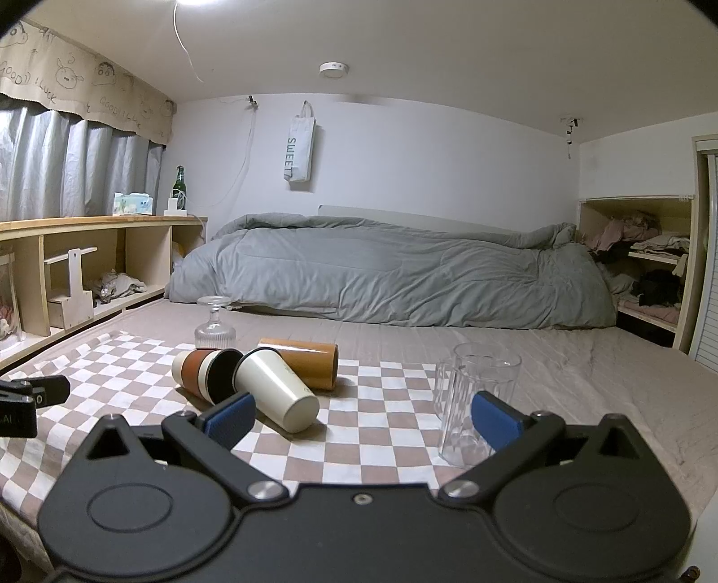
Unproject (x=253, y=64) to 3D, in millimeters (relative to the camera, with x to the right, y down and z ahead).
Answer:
(-462, -1006, 1023)

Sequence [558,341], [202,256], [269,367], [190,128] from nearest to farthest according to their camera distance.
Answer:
[269,367]
[558,341]
[202,256]
[190,128]

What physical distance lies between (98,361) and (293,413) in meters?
0.409

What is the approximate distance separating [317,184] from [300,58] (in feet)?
1.979

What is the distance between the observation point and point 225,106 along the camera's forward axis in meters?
1.332

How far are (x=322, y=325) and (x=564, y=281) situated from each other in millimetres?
1031

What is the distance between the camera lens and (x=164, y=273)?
1177mm

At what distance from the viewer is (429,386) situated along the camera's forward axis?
53.7 centimetres

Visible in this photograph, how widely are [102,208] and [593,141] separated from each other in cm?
239.8

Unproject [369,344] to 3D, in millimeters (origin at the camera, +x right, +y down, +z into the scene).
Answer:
(6, 93, 958)

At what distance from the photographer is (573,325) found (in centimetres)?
117.5

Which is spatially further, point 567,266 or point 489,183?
point 489,183

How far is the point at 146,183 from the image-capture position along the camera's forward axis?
4.301 ft

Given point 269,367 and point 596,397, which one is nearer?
point 269,367

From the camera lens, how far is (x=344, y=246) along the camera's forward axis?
4.205ft

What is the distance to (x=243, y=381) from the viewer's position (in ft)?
1.318

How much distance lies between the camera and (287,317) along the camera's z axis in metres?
1.135

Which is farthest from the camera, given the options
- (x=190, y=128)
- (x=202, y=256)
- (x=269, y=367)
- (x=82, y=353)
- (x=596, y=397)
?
(x=190, y=128)

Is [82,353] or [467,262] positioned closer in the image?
[82,353]

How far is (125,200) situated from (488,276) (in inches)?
57.79

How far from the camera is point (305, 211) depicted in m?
1.491

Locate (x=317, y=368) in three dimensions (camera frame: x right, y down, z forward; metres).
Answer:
(-0.071, 0.079, 0.464)

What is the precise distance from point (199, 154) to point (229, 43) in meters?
0.679
